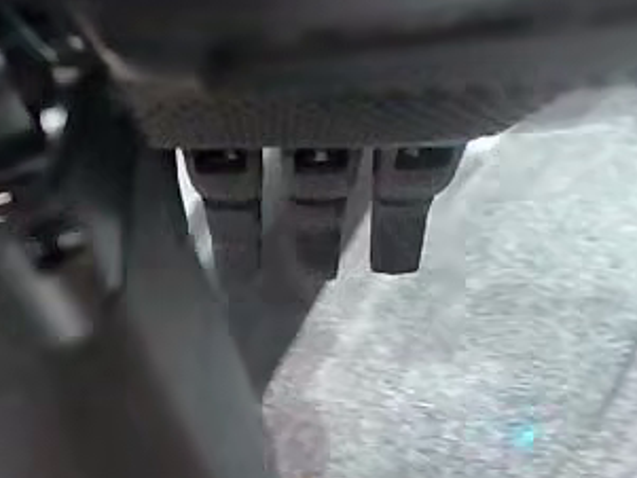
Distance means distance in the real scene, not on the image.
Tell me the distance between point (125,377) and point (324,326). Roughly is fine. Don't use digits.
five hundred sixty-four millimetres
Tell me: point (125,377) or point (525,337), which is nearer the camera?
point (125,377)
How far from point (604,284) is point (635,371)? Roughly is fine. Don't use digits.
seventy-one millimetres
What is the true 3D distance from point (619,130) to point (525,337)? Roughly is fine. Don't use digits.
one hundred eighty-one millimetres
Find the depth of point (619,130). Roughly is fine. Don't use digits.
five hundred fifty-seven millimetres
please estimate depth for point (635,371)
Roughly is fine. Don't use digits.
five hundred millimetres
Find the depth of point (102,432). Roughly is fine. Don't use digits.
sixty-six millimetres
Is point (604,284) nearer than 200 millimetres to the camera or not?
no
